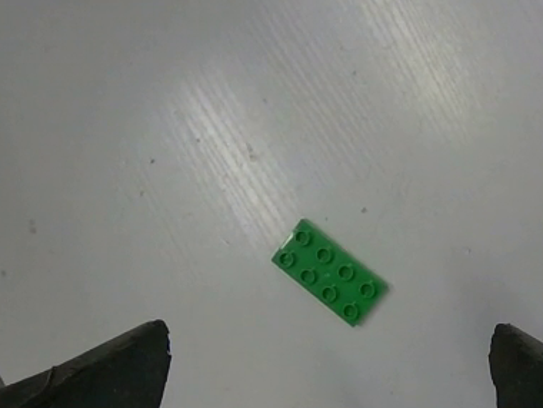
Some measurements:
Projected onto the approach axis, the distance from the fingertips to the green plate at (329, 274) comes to 0.126 m.
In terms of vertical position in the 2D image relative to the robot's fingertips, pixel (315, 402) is further down.
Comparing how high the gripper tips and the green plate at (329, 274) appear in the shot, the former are lower.
